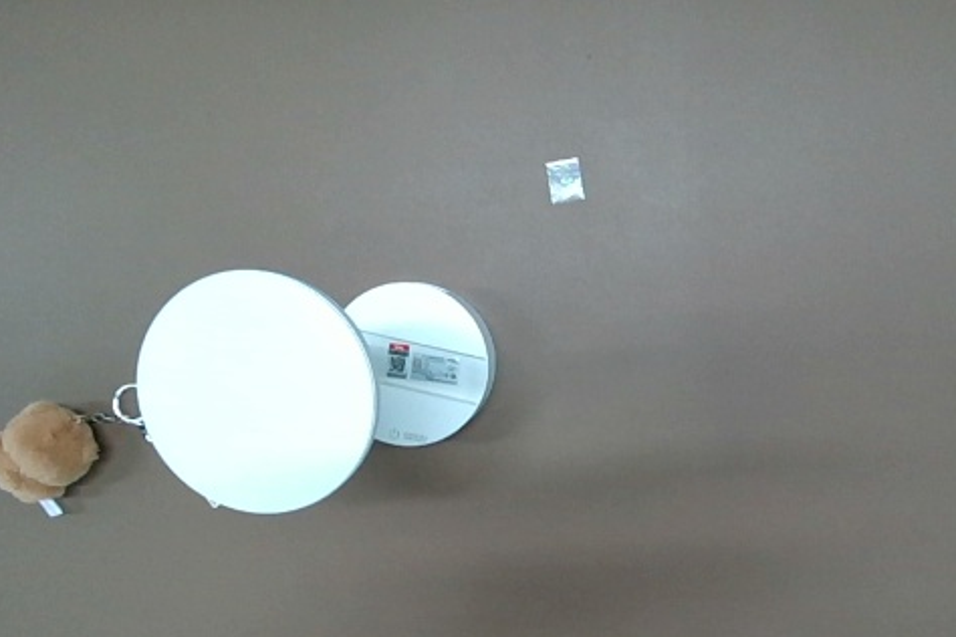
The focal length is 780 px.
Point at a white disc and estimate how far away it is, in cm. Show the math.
Pixel: (432, 347)
Edges: (410, 283), (445, 439)
Size in the image = √((445 − 410)² + (439 − 283)²) = 160 px
Real size ≈ 11.3 cm
Depth = focal length × real size / size in the image = 780 × 11.3 / 160 = 55.1 cm
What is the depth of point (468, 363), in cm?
56.2
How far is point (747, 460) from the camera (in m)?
0.594
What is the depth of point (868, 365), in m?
0.580
